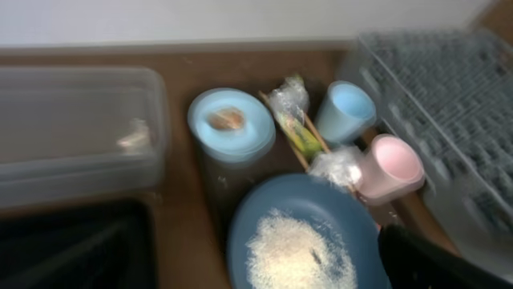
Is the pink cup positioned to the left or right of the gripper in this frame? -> right
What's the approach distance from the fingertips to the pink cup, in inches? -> 10.8 inches
